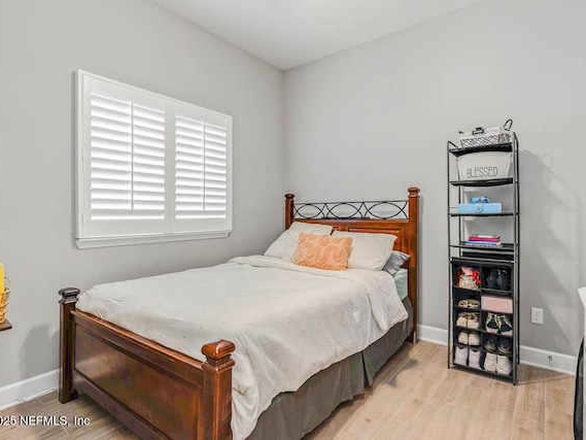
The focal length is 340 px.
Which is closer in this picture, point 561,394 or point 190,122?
point 561,394

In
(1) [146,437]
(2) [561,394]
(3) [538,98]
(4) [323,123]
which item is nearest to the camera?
(1) [146,437]

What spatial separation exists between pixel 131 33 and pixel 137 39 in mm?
56

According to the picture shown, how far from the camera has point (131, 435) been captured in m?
1.81

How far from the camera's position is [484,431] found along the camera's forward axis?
1761 millimetres

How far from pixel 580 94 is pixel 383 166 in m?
1.53

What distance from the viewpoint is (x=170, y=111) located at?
2909mm

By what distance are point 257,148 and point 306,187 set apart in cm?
68

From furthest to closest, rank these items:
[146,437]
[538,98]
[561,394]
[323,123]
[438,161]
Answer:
1. [323,123]
2. [438,161]
3. [538,98]
4. [561,394]
5. [146,437]

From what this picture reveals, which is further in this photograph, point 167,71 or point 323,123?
point 323,123

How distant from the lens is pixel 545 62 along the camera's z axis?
2.43 meters

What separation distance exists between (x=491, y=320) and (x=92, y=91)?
321cm

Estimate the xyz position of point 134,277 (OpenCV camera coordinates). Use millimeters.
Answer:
(-1240, 453, 2726)

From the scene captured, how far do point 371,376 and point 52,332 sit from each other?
2.14 meters

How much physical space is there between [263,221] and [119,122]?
175 cm

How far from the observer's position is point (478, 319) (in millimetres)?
2384

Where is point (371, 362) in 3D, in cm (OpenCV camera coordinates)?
(52, 94, 224)

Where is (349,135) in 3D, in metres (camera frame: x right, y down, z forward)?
(0.59, -0.87, 3.51)

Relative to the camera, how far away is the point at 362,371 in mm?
2132

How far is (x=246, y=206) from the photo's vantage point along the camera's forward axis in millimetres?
3647

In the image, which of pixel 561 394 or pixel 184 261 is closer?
pixel 561 394

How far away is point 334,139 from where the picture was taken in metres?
3.63

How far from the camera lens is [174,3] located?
2.84m
